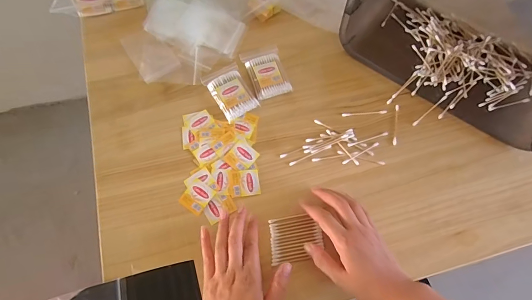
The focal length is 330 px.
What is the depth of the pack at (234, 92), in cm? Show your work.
Edge pixels: (217, 70), (243, 115)
Physical size ≈ 8.4 cm
Size in pixels = √((243 - 217)² + (115 - 70)²) = 52 px
Distance = focal length · physical size / size in pixels = 330 · 8.4 / 52 = 53.3 cm
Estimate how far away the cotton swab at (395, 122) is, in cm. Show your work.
Edge pixels: (397, 104), (394, 145)
Physical size ≈ 6.6 cm
Size in pixels = √((397 - 394)² + (145 - 104)²) = 41 px
Distance = focal length · physical size / size in pixels = 330 · 6.6 / 41 = 53.1 cm
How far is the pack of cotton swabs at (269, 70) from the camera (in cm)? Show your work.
Edge pixels: (257, 49), (275, 96)
Physical size ≈ 8.4 cm
Size in pixels = √((275 - 257)² + (96 - 49)²) = 50 px
Distance = focal length · physical size / size in pixels = 330 · 8.4 / 50 = 55.4 cm
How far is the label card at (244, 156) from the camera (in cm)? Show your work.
Edge pixels: (231, 166), (251, 146)
Physical size ≈ 4.4 cm
Size in pixels = √((251 - 231)² + (166 - 146)²) = 28 px
Distance = focal length · physical size / size in pixels = 330 · 4.4 / 28 = 51.9 cm
